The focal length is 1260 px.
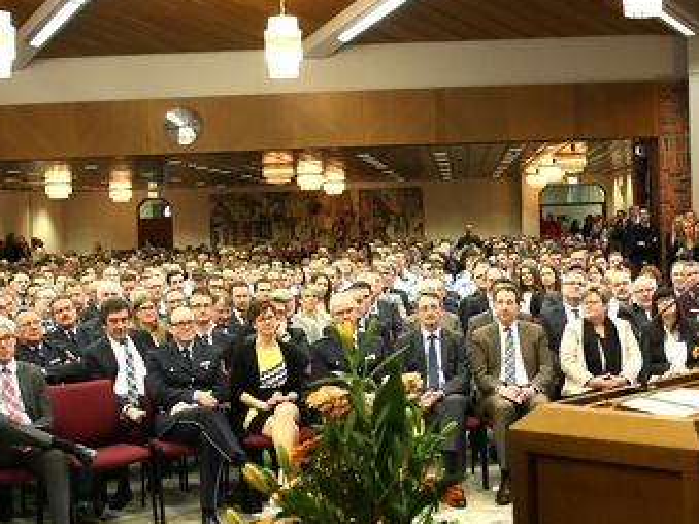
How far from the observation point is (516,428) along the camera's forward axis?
2940 mm

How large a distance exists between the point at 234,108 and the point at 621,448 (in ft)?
50.0

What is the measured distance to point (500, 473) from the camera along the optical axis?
7.47m

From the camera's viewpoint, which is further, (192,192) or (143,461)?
(192,192)

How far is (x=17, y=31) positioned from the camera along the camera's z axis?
16106mm

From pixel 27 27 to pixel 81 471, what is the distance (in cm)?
1037

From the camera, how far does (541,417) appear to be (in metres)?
2.89

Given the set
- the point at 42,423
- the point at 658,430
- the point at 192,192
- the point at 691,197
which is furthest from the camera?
the point at 192,192

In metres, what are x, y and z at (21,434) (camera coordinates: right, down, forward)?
(-1.59, 0.83, 6.07)

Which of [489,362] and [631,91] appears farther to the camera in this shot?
[631,91]

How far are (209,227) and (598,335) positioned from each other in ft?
83.4

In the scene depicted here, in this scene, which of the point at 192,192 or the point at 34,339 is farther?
the point at 192,192

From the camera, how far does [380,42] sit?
17.4 metres

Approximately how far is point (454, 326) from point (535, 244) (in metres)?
11.2

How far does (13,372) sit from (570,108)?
1218 cm

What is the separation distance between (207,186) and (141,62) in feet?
45.0

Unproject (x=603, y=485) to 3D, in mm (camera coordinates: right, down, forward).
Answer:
(550, 486, 2751)

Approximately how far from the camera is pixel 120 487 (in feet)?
23.5

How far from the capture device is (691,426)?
2621 millimetres

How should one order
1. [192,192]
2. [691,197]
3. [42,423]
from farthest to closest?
[192,192], [691,197], [42,423]

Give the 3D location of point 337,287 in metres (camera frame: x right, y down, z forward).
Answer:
(-0.11, 0.23, 11.12)

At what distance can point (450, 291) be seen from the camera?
37.9 feet

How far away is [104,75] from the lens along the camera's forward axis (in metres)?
17.5
